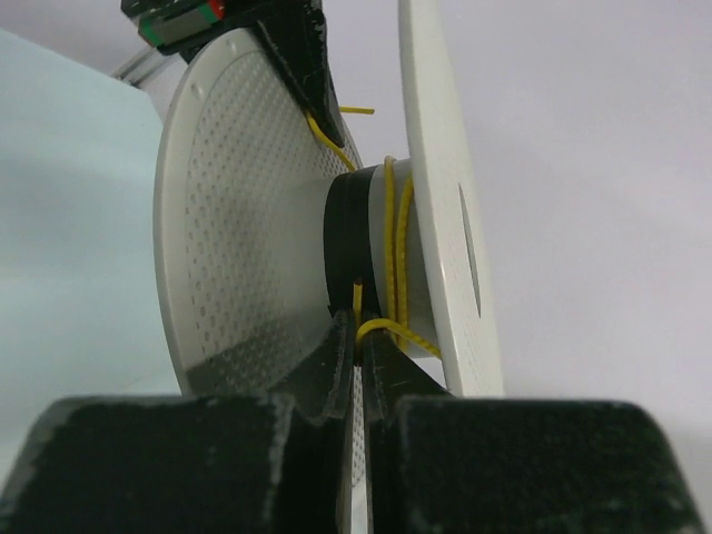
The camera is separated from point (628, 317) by 54 cm.
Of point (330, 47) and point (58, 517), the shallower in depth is point (58, 517).
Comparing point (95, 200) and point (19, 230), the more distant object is point (95, 200).
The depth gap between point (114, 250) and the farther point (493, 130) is 10 cm.
